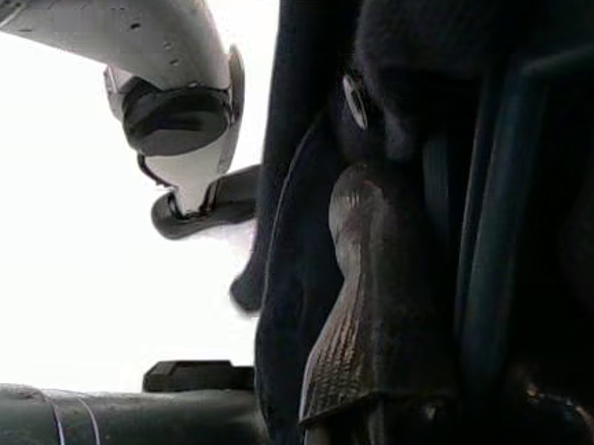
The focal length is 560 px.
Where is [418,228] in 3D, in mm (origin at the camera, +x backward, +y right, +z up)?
(-73, 16, -1)

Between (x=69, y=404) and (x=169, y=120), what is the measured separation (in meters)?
0.216

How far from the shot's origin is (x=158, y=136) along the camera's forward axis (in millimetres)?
389

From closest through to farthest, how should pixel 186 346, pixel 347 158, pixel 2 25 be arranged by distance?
pixel 347 158
pixel 2 25
pixel 186 346

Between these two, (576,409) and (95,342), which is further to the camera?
(95,342)

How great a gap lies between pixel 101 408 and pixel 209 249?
0.473 metres

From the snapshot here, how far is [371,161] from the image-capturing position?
9.7 centimetres

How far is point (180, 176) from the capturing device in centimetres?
48.7

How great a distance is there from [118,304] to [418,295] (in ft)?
2.189

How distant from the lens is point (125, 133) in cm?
38.0

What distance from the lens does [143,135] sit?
0.380 m

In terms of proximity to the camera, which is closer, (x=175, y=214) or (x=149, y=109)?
(x=149, y=109)

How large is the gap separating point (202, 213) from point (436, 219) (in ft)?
2.034

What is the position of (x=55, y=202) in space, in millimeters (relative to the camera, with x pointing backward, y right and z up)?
(-731, -309, 26)

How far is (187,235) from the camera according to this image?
0.694m

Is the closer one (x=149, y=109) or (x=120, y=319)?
(x=149, y=109)

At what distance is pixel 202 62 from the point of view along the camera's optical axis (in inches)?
13.98

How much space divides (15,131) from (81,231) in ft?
0.592

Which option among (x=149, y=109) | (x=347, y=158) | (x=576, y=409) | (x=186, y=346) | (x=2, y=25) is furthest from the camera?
(x=186, y=346)

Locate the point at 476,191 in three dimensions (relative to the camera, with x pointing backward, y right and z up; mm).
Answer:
(-55, 19, 3)

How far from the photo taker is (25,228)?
727 millimetres

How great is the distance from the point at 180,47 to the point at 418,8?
0.981 feet

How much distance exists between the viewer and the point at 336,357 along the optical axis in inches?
2.41
